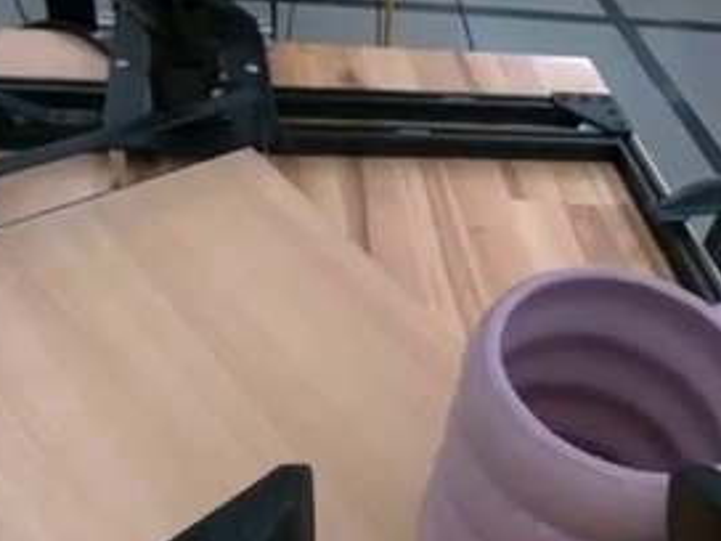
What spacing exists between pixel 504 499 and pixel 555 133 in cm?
58.8

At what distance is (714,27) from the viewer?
3169 millimetres

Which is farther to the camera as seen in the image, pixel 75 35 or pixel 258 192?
pixel 75 35

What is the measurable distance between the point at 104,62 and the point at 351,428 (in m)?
0.551

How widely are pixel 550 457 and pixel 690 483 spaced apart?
0.359ft

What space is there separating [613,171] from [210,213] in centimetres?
45.6

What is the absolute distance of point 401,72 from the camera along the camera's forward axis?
832mm

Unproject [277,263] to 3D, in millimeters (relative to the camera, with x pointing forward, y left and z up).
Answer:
(399, 37, 2)

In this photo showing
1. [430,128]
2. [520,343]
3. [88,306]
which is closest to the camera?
[520,343]

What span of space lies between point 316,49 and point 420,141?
175 mm

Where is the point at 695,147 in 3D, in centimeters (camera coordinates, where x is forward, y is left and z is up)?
(250.7, -98.4, 35.9)

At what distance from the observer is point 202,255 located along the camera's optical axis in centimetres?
39.7

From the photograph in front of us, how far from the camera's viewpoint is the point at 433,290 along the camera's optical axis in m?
0.617

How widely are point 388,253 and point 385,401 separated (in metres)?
0.304

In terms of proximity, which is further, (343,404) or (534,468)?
(343,404)

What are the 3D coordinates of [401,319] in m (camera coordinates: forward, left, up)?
(0.381, -0.019, -0.022)

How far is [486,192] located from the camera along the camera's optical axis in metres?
0.716

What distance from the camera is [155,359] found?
351mm

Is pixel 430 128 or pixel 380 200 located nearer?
pixel 380 200

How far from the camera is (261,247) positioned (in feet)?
1.332

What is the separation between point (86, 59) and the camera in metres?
0.778

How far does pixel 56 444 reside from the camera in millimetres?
316

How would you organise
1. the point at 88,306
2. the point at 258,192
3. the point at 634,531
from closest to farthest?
1. the point at 634,531
2. the point at 88,306
3. the point at 258,192
